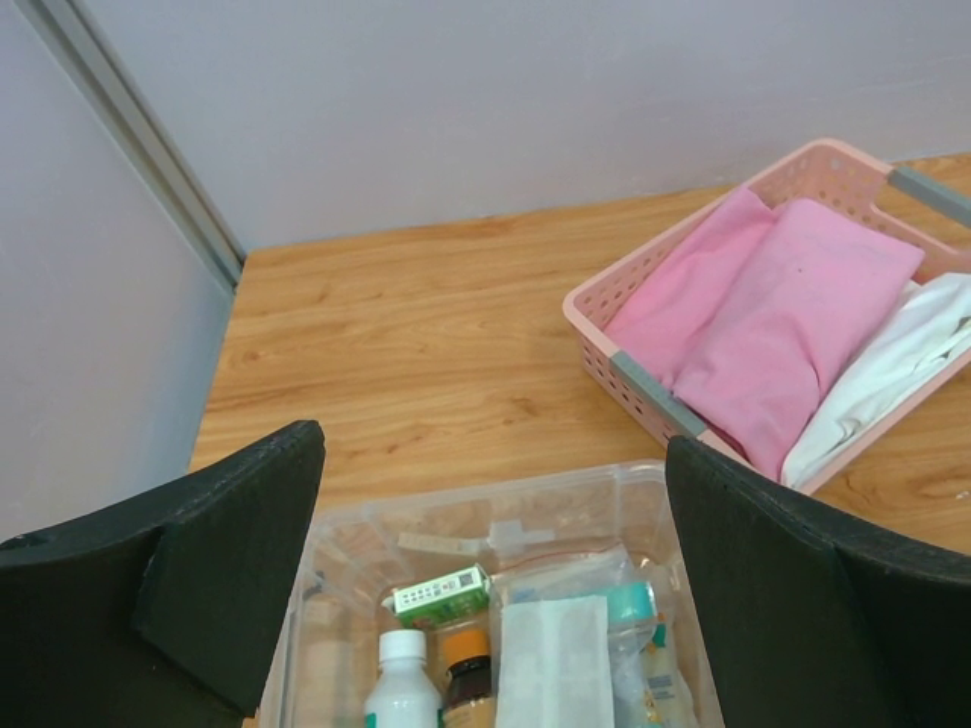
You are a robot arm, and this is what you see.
Along the direction of approach, how far does the box located at (369, 549) lie ahead of the tips? No need to be exact. Reply in plain English. Close to 62 mm.
In this image, how far are the gripper's fingertips from the white bottle located at (402, 701)? No need to be exact. Reply in plain English. About 254 mm straight-line.
Find the left/right offset of the box located at (369, 549) relative to the tips of the gripper. No need to be exact. Reply in plain English. My estimate is 76 mm left.
What about the brown bottle located at (471, 704), within 130 mm of the jaw tips? Yes or no? No.
